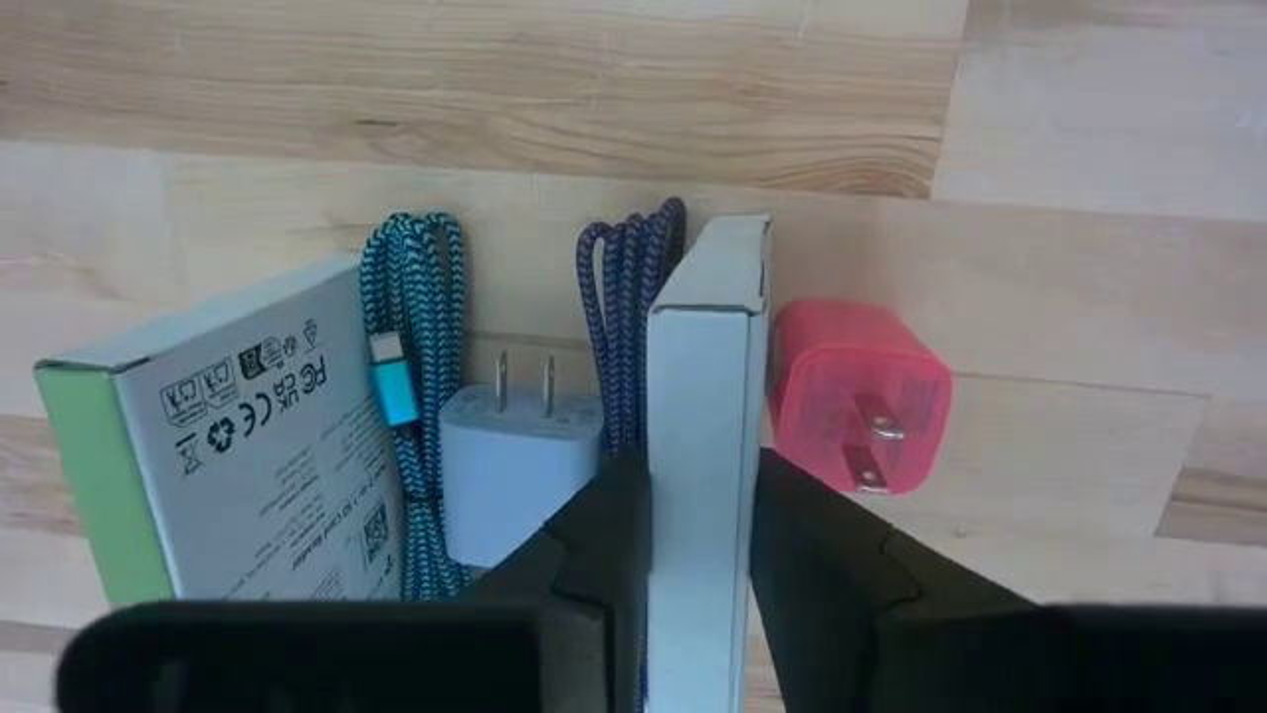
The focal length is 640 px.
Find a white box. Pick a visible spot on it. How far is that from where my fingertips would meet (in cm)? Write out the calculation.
Where the fingertips would meet: pixel (697, 470), depth ≈ 10.9 cm
White box: pixel (709, 309), depth ≈ 8.5 cm
Forward = object depth - fingertip depth = 8.5 - 10.9 = -2.4 cm
Right of the fingertips ≈ -0.1 cm
Down from the fingertips ≈ -2.5 cm
Distance = √(forward² + right² + down²) = √((-2.4)² + (-0.1)² + (-2.5)²) = 3.5 cm
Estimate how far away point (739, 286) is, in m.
0.095
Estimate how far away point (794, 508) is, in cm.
8.1
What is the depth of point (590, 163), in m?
0.161
